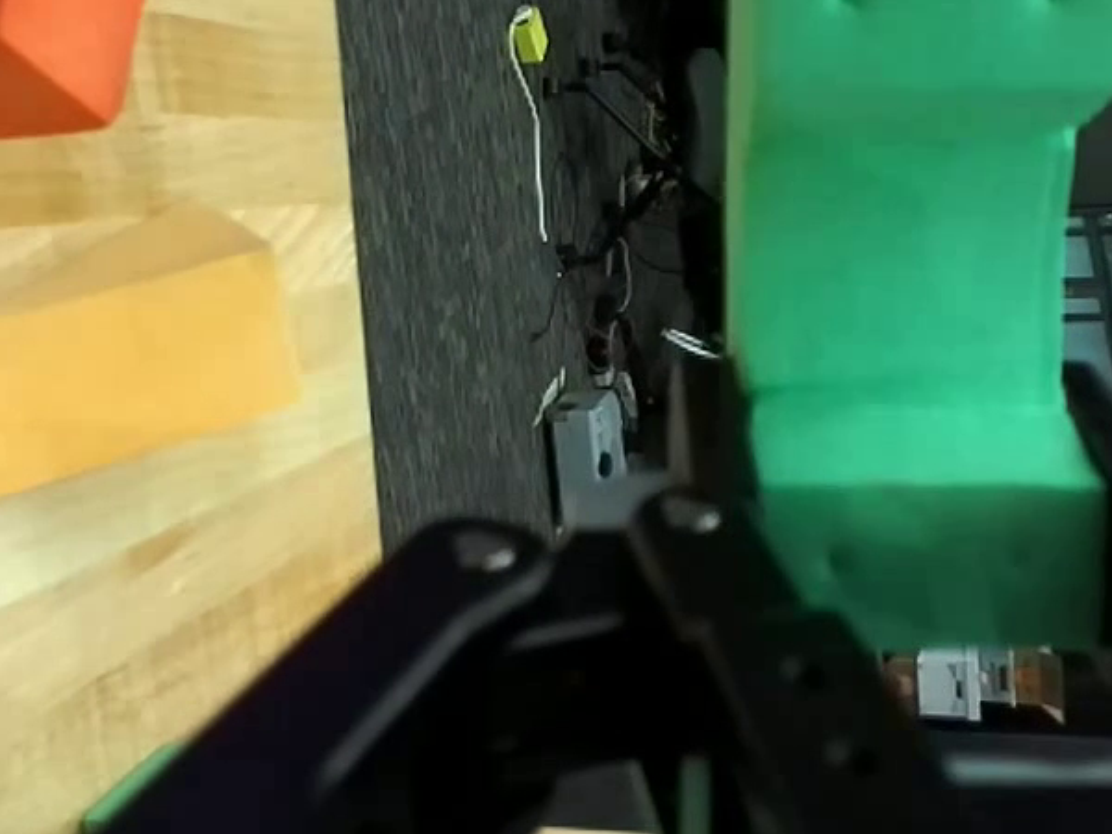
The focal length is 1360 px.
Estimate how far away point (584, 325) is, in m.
4.256
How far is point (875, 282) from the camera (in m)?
0.153
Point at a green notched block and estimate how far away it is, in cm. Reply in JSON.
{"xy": [929, 10], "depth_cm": 13.9}
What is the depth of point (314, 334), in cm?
42.5
